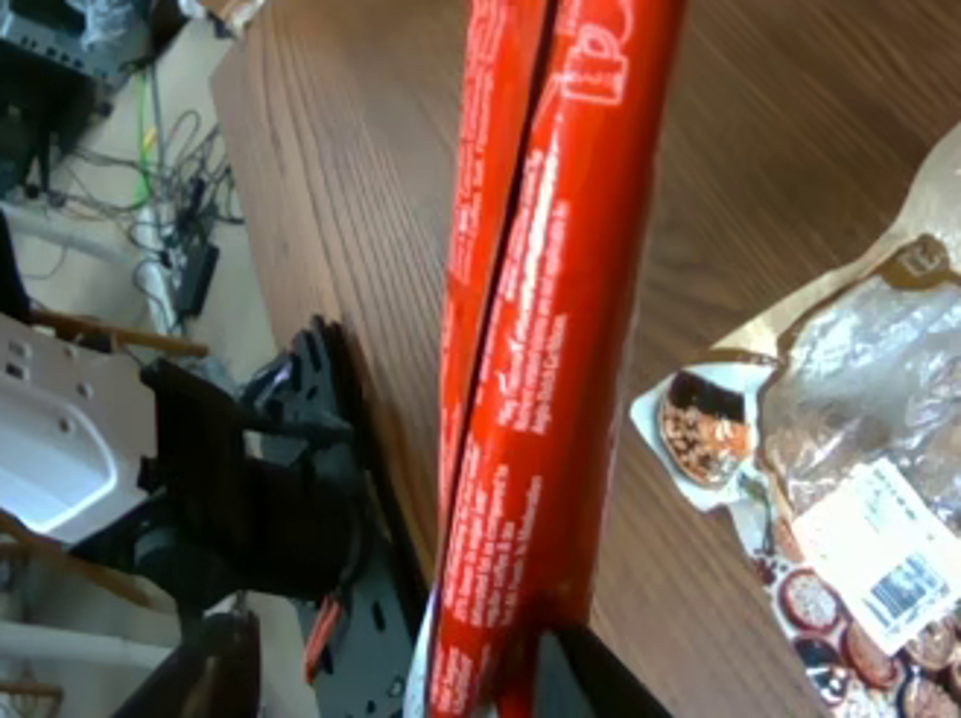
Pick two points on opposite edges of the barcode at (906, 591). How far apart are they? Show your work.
True size ~ 2.1 cm
Edges: (877, 615), (932, 571)
Size in the image = sqrt((932 - 877)**2 + (615 - 571)**2) = 70 px
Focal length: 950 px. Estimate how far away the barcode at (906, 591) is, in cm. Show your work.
Depth = focal length * true size / size in the image = 950 * 2.1 / 70 = 28.5 cm
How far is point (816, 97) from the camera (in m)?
0.401
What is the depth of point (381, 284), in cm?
60.0
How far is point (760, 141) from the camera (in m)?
0.416
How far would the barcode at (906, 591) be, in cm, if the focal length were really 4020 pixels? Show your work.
Depth = focal length * true size / size in the image = 4020 * 2.1 / 70 = 120.6 cm
